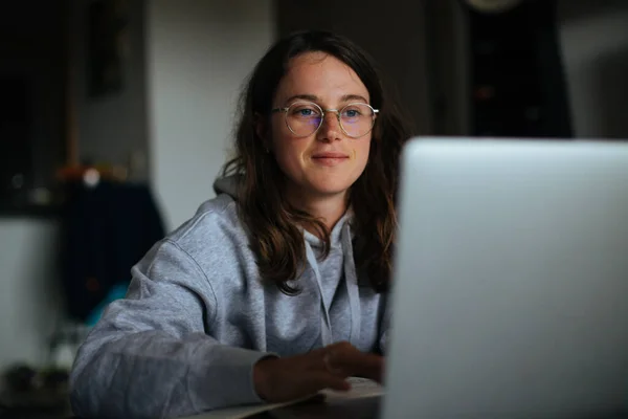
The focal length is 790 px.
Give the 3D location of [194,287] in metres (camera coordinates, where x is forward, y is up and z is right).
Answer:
(1.15, -0.11, -0.17)

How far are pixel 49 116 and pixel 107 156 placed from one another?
393 millimetres

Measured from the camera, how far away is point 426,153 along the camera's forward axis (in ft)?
1.93

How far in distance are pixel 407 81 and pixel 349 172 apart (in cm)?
241

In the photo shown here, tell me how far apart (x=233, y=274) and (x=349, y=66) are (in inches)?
16.5

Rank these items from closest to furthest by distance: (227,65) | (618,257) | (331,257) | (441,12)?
(618,257) < (331,257) < (441,12) < (227,65)

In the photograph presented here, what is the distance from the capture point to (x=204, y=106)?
411cm

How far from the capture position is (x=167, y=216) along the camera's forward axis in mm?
3994

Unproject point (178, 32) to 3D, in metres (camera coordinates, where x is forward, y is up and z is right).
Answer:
(3.97, 0.88, -0.68)

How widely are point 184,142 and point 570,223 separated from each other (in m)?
3.51

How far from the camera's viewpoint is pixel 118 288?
3.63 m

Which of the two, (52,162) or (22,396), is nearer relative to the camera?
(22,396)

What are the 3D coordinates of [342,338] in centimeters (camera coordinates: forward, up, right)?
(135, -22, 5)

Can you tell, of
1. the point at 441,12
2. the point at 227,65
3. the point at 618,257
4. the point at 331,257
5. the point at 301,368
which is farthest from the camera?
the point at 227,65

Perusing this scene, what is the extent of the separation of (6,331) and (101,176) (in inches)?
35.6

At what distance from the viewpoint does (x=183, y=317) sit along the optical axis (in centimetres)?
111

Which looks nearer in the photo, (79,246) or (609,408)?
(609,408)

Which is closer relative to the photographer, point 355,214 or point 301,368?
point 301,368

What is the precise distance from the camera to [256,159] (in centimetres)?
144

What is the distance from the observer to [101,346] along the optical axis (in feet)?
3.37

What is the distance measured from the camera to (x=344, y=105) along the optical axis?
4.38 feet

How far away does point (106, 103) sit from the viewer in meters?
4.28

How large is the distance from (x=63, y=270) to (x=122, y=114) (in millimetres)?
882
